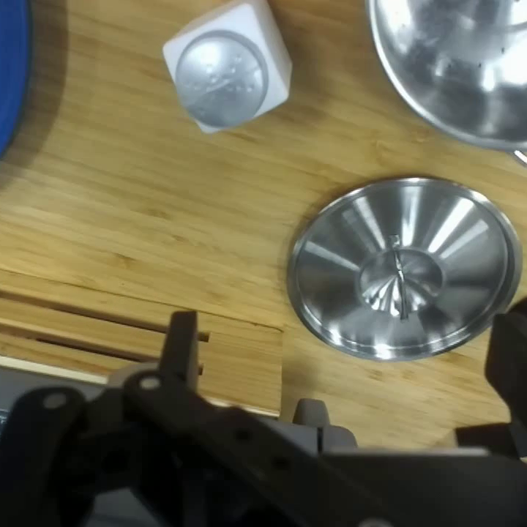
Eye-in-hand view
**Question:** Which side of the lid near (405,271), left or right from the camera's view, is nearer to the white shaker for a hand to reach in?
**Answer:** left

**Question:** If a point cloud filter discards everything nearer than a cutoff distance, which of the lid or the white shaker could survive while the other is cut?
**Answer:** the lid

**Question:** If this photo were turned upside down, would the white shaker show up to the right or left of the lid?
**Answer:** right

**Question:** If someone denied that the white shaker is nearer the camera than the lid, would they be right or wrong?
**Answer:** wrong

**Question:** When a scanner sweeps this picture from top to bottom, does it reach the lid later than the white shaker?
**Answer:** yes

